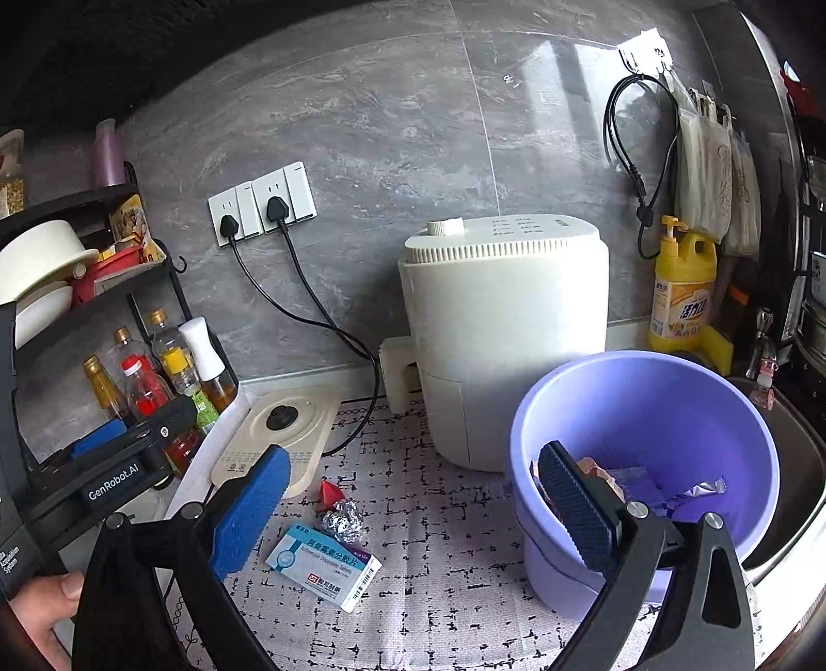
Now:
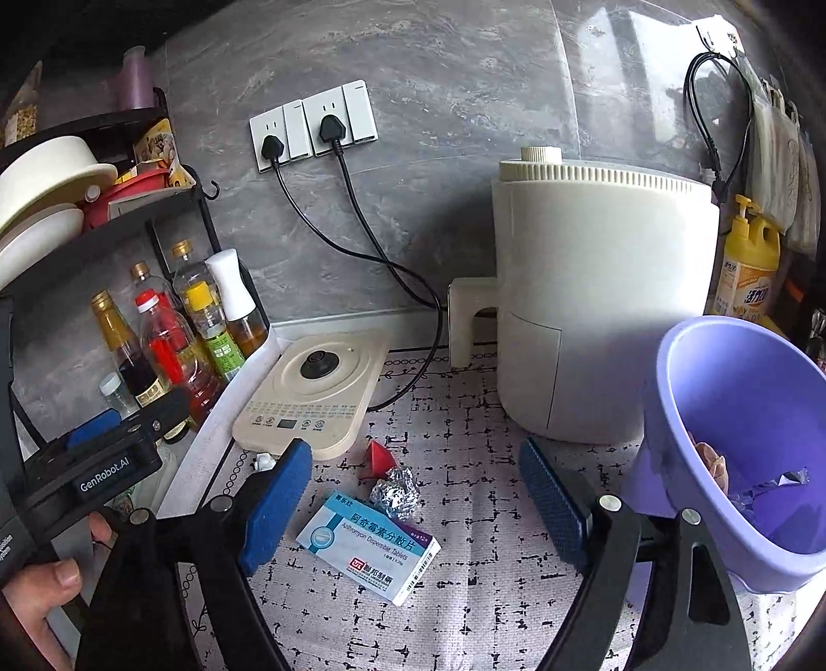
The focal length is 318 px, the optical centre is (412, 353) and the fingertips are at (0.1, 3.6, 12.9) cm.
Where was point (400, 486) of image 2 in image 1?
[344, 515]
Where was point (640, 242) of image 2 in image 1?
[522, 302]
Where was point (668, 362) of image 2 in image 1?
[532, 407]
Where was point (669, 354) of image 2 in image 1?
[535, 399]
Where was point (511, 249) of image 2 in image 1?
[417, 319]
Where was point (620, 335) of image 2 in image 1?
[517, 380]
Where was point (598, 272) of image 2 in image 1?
[486, 332]
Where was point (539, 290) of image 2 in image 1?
[442, 351]
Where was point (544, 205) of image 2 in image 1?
[437, 283]
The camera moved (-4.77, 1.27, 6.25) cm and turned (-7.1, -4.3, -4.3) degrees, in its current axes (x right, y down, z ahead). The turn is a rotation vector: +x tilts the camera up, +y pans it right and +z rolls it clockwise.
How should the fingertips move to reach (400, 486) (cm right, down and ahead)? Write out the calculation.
Match in image 1: (344, 515)
Lens distortion: too large to triangulate
Depth ≈ 24.6 cm
Right of the camera ≈ -1.0 cm
Down from the camera ≈ 10.9 cm
Offset = (right, down, depth) − fingertips = (-1.0, 10.9, 24.6) − (0.1, 3.6, 12.9) = (-1.1, 7.3, 11.7) cm
Between the fingers? no
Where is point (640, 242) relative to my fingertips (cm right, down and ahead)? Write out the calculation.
Match in image 1: (522, 302)
Lens distortion: too large to triangulate
Depth ≈ 15.8 cm
Right of the camera ≈ 14.9 cm
Down from the camera ≈ -7.3 cm
Offset = (right, down, depth) − fingertips = (14.9, -7.3, 15.8) − (0.1, 3.6, 12.9) = (14.8, -10.9, 2.9) cm
Between the fingers? no
